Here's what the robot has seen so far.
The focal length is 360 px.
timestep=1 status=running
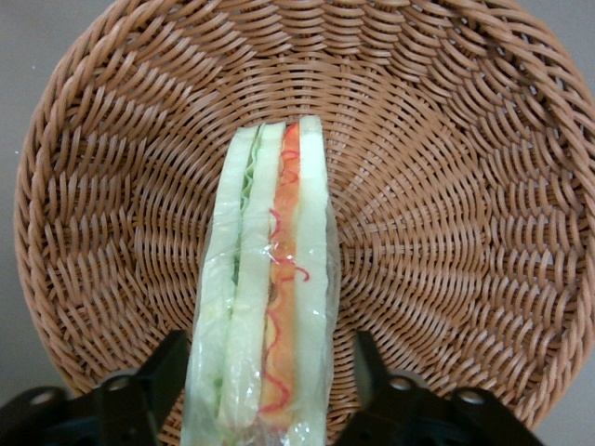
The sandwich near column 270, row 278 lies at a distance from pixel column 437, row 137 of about 13 cm.
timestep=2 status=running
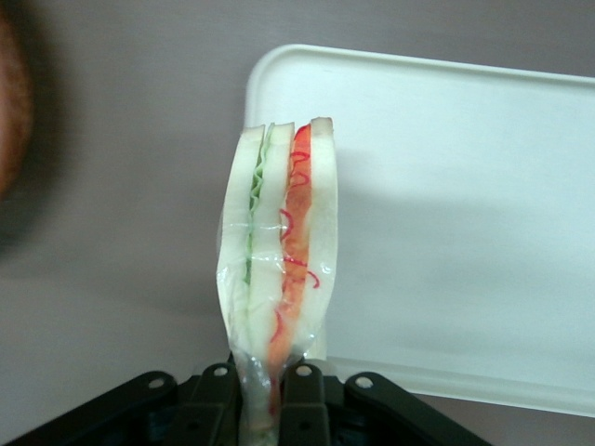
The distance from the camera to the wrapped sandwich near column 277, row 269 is 14 cm.
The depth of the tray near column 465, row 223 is 28 cm.
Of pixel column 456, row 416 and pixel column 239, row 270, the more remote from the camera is pixel column 456, row 416.
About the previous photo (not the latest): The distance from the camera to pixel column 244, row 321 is 13 cm.
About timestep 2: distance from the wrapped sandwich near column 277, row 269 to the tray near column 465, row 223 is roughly 20 cm
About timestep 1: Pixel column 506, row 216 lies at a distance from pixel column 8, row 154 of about 30 cm.
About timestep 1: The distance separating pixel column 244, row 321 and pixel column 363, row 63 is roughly 15 cm.
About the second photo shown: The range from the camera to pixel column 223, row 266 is 14 cm.
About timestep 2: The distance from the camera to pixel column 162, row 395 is 10 cm.
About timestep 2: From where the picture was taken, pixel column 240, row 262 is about 14 cm away.
